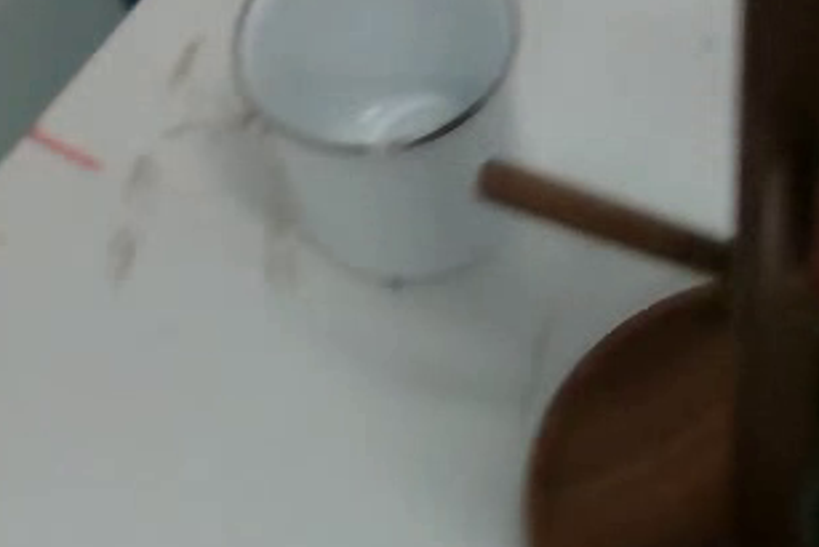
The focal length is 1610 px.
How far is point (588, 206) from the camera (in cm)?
33.6
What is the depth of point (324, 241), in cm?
50.7
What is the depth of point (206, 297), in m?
0.521
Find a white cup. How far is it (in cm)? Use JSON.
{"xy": [374, 89], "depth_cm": 52.3}
